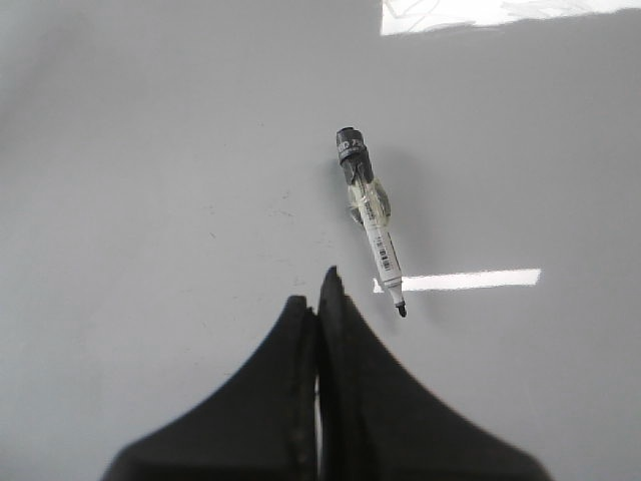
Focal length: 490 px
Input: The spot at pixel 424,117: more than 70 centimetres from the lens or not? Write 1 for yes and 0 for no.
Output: 0
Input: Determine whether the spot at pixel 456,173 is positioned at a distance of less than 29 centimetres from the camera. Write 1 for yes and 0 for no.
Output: 0
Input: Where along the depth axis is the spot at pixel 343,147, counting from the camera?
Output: about 34 centimetres
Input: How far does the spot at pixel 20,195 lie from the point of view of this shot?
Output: about 37 centimetres
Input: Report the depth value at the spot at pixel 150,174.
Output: about 37 centimetres
